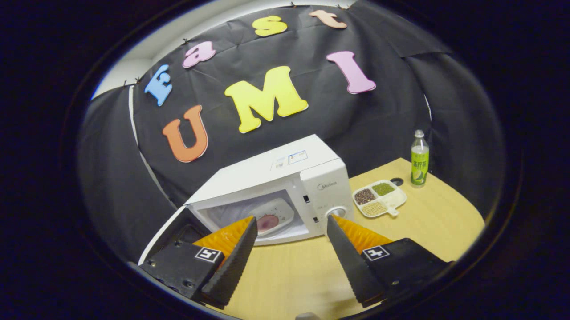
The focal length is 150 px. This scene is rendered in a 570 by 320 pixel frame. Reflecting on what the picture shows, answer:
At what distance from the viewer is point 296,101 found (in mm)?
596

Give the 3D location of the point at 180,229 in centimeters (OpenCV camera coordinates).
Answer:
(-25.9, 18.2, 23.2)

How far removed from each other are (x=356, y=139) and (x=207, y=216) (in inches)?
27.65

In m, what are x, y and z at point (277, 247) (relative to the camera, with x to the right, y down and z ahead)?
(-0.032, 0.293, 0.361)

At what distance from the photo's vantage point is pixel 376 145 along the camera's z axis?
2.026ft

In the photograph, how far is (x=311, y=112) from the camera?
0.605 meters

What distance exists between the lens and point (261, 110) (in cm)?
61.6

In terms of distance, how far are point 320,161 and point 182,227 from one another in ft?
1.215

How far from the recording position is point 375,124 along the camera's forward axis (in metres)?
0.584

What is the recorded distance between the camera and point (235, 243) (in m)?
0.088

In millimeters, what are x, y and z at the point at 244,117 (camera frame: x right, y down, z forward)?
(-205, -249, 622)

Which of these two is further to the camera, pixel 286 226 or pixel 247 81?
pixel 247 81

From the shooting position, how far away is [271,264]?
0.984 feet

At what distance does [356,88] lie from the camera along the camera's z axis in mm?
534

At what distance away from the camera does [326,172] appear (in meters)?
0.234

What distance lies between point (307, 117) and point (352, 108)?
0.228 meters

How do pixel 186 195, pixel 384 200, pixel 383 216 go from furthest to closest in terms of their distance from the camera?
1. pixel 186 195
2. pixel 384 200
3. pixel 383 216

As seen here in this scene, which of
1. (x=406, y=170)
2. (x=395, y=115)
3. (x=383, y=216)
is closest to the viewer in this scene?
(x=383, y=216)

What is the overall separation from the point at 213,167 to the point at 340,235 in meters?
0.724

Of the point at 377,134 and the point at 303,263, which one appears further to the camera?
the point at 377,134

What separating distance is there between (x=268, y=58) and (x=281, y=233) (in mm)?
860

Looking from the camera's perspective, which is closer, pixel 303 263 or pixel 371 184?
pixel 303 263

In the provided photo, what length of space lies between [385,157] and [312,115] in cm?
46.5
